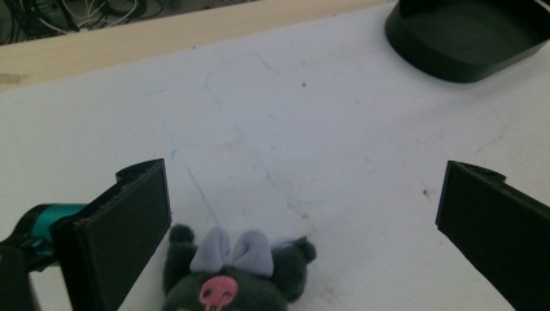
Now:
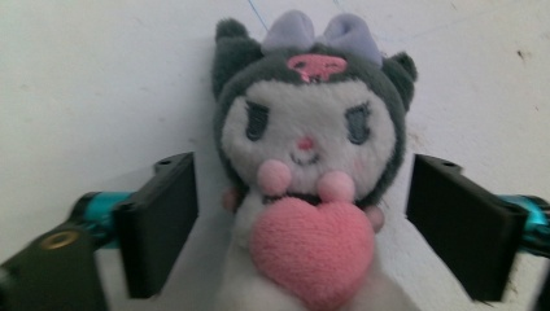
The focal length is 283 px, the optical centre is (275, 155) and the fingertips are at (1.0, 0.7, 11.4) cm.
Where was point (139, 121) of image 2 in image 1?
out of view
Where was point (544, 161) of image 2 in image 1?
[448, 295]
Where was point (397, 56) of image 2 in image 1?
[297, 242]
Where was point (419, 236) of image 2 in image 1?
out of view
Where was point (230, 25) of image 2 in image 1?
[180, 231]
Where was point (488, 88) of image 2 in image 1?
[397, 232]
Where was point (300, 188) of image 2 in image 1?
out of view
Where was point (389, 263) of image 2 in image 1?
out of view
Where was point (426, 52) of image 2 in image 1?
[343, 209]
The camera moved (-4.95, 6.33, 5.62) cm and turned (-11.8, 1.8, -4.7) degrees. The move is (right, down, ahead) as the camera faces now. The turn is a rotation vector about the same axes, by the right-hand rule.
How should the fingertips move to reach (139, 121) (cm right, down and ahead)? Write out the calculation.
In image 1: out of view, so can't triangulate
Estimated depth ≈ 11.9 cm
Right of the camera = (x - centre x) × depth / focal length = (139 - 275) × 11.9 / 283 = -5.7 cm
Down from the camera = (y - centre y) × depth / focal length = (121 - 155) × 11.9 / 283 = -1.4 cm
From the fingertips = (right, down, depth) - fingertips = (-5.7, -1.4, 11.9) - (1.0, 0.7, 11.4) = (-6.7, -2.1, 0.5) cm
Between the fingers? no
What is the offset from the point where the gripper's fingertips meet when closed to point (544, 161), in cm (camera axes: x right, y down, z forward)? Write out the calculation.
In image 1: (448, 295)
Lens distortion: small
With the camera's turn undone = (448, 295) rotated by (11.8, -1.8, 4.7) degrees = (415, 238)
Disparity in x = 415 - 544 = -129 px
Pixels from centre = 415 - 275 = 140 px
Depth = (focal length × move right - pixels from centre × move ahead) / disparity = (283 × (-4.95) - 140 × 5.62) / (-129) = (-1400.85 - 786.8) / (-129) = -2187.65 / (-129) = 17.0 cm
Right of the camera ≈ 16.3 cm
Down from the camera ≈ 0.3 cm
From the fingertips = (right, down, depth) - fingertips = (16.3, 0.3, 17.0) - (1.0, 0.7, 11.4) = (15.3, -0.4, 5.6) cm
Between the fingers? no
